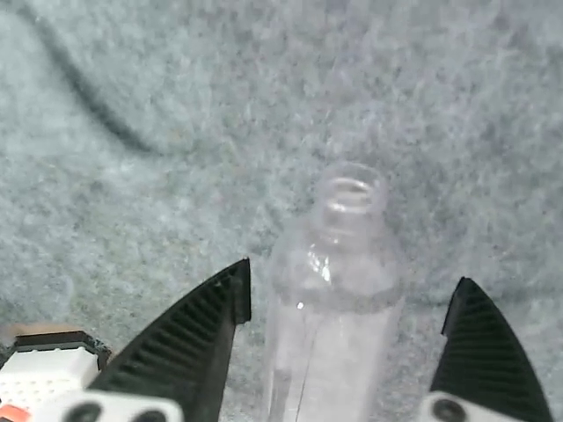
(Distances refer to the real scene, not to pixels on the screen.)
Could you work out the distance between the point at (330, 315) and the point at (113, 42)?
4.6 inches

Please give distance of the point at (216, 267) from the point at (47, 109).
3.1 inches

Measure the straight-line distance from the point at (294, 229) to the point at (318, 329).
1.8 inches

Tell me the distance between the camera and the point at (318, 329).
6.2 inches

